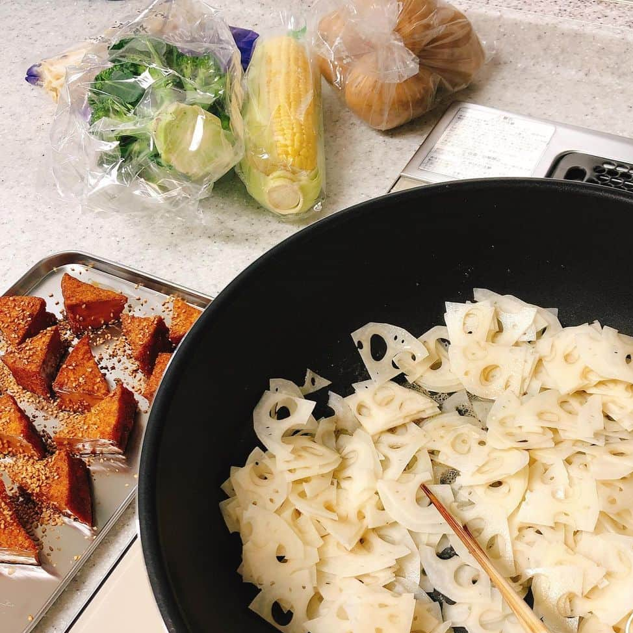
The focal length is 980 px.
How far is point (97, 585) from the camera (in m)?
0.721
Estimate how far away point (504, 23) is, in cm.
100.8
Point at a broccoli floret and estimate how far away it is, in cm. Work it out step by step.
Location: (160, 112)
Edge pixels: (108, 54), (222, 173)
Apparent size = sqrt((222 - 108)**2 + (173 - 54)**2) = 165 px
Real size ~ 14.5 cm
Depth = focal length * real size / apparent size = 980 * 14.5 / 165 = 86.1 cm
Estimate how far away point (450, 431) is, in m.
0.743
